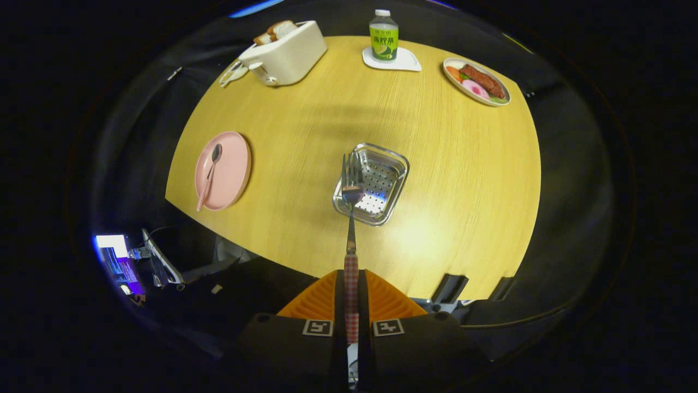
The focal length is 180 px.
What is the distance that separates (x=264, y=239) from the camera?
34.3 cm

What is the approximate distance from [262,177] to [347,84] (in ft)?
1.011

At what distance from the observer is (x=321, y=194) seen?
12.82 inches

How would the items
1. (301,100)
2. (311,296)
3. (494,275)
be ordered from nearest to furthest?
1. (311,296)
2. (494,275)
3. (301,100)

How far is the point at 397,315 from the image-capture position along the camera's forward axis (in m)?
0.076

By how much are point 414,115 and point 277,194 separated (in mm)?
326

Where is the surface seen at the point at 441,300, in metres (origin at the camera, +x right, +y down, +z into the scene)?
(0.173, 0.217, 0.270)

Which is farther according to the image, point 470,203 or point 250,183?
point 250,183

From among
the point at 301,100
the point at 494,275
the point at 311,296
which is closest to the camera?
the point at 311,296

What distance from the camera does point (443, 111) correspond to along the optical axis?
28.3 centimetres

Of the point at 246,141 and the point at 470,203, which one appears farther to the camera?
the point at 246,141

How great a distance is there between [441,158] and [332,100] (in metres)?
0.265

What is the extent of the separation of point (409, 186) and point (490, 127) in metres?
0.248

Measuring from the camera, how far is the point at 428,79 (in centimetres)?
28.6

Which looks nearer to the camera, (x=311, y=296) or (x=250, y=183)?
(x=311, y=296)

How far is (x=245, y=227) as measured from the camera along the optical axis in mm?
350

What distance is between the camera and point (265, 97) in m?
0.350

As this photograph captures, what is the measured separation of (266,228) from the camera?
342mm

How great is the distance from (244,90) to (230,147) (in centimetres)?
24.0

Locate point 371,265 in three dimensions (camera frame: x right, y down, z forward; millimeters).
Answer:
(32, 129, 308)

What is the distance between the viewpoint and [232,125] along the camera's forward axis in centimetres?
36.0

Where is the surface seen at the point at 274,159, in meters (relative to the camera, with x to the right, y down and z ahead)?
(-0.166, -0.107, 0.341)

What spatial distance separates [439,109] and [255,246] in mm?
518
